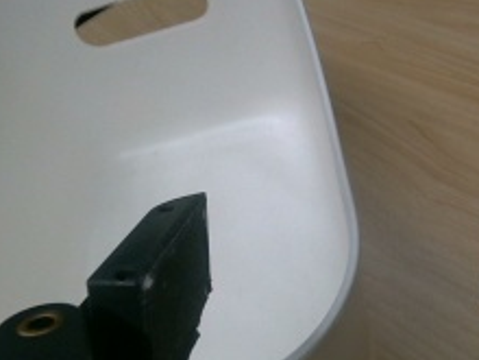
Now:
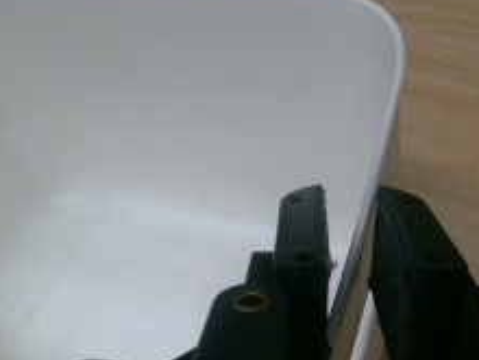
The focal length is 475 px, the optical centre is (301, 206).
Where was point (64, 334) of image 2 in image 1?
hidden
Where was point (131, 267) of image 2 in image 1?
hidden
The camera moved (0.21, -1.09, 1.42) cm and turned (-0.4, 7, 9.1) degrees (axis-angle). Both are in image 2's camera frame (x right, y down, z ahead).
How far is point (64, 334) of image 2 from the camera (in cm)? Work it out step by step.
Match in image 1: hidden, so can't triangulate
Estimated depth ≈ 25.6 cm
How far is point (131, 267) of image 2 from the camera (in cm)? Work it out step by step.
Match in image 1: hidden, so can't triangulate
Estimated depth ≈ 27.0 cm
